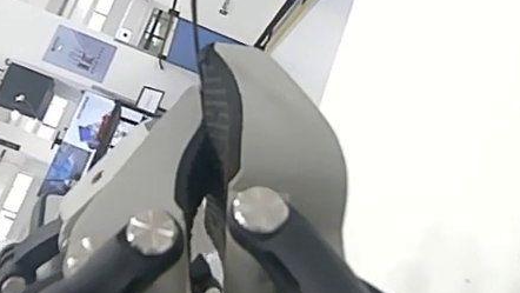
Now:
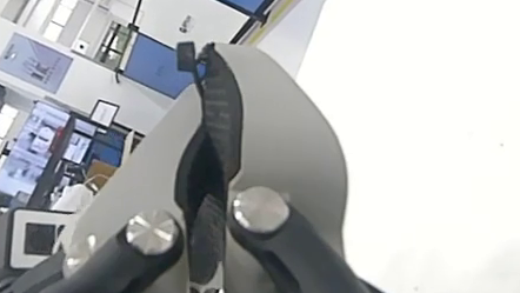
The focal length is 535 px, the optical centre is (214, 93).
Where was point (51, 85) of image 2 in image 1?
[97, 74]
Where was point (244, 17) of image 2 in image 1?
out of view
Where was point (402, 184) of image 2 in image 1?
[439, 157]
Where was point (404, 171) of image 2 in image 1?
[440, 143]
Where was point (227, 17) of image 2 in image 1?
out of view
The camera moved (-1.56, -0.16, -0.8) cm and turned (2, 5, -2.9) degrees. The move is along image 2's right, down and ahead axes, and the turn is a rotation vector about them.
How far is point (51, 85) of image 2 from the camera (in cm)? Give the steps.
In image 1: (97, 74)
Lens distortion: small
With the camera's turn undone = (97, 74) rotated by (-2, -5, 2.9) degrees = (48, 85)
Disparity in x = 48 - 51 = -3 px, too small to triangulate
Depth ≈ 534.5 cm
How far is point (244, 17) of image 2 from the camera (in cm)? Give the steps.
In image 1: out of view, so can't triangulate
Depth ≈ 443.3 cm
